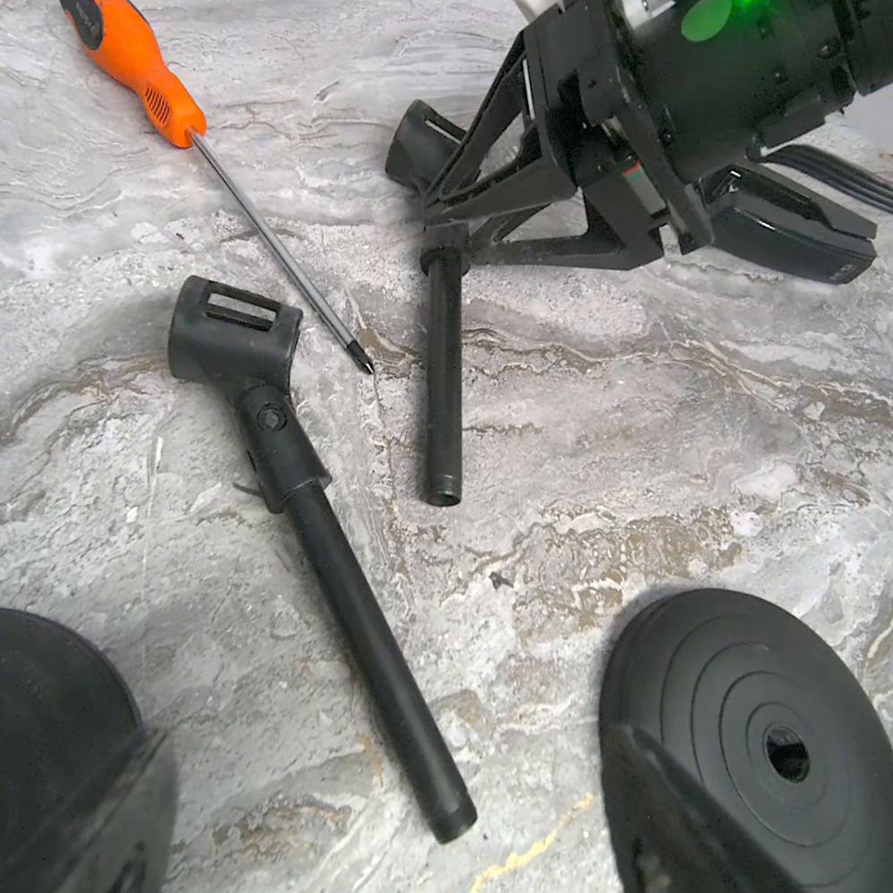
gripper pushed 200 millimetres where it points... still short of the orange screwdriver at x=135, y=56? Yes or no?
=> Yes.
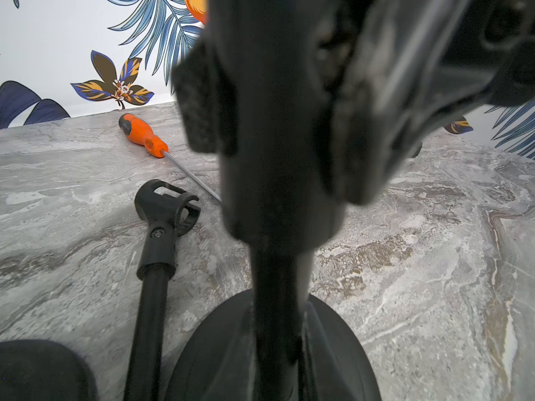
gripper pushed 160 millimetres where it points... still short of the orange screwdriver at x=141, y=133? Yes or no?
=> Yes.
